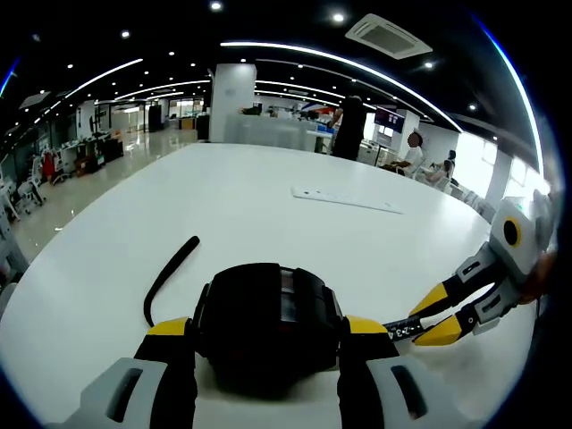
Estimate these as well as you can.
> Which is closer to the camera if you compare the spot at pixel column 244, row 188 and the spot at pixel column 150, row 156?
The spot at pixel column 244, row 188.
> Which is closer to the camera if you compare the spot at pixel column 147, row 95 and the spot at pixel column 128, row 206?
The spot at pixel column 128, row 206.
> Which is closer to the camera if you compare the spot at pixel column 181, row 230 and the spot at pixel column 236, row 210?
The spot at pixel column 181, row 230.
